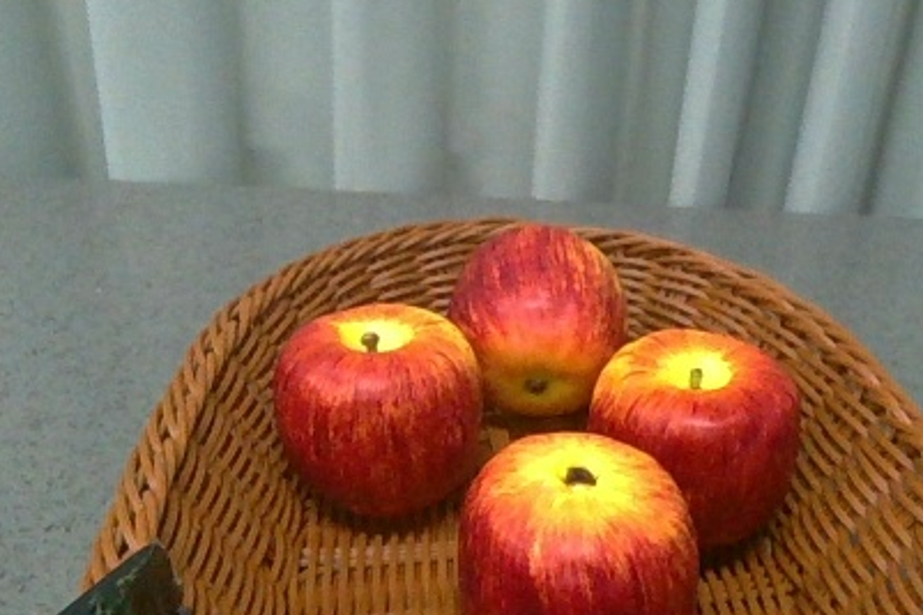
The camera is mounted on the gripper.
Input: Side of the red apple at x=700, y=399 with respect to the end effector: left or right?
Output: right
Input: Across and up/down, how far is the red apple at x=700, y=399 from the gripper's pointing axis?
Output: 65 mm to the right / 81 mm down
